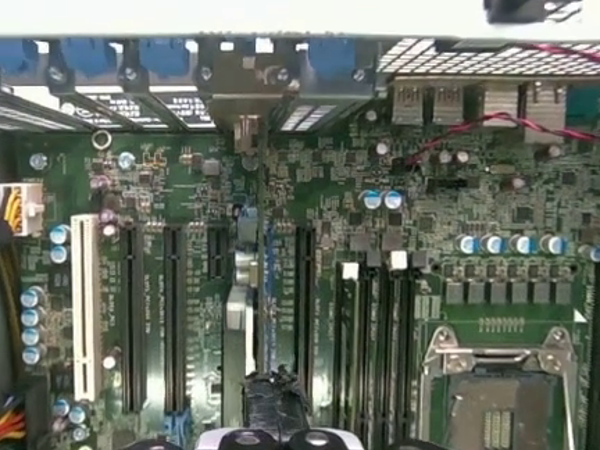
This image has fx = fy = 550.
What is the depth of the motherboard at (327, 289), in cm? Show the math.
True span ~ 27.5 cm
Endpoints: (23, 271), (596, 305)
Apparent span = sqrt((596 - 23)**2 + (305 - 271)**2) = 574 px
Depth = focal length * true span / apparent span = 550 * 27.5 / 574 = 26.4 cm
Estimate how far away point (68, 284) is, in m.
0.258
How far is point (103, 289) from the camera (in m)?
0.260
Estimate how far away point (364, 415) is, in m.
0.263
